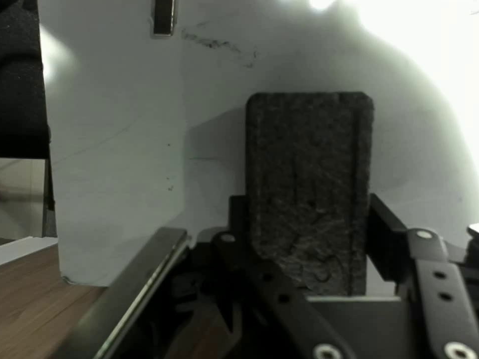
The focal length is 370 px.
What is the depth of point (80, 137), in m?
0.202
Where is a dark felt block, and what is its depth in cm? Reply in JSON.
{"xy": [309, 128], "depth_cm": 14.9}
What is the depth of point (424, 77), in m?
0.171
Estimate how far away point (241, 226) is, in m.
0.132
